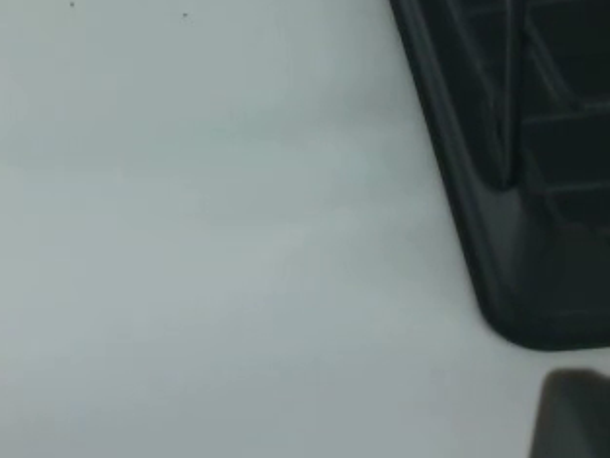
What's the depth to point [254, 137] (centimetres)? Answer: Depth: 40.7 centimetres.
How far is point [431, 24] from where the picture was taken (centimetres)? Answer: 41.1 centimetres, roughly.
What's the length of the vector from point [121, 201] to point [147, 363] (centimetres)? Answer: Somewhere around 7.0 centimetres.
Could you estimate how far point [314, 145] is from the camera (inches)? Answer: Close to 15.9 inches.
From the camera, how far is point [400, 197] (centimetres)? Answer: I'd estimate 38.2 centimetres.
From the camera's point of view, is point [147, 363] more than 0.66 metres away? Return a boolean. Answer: False
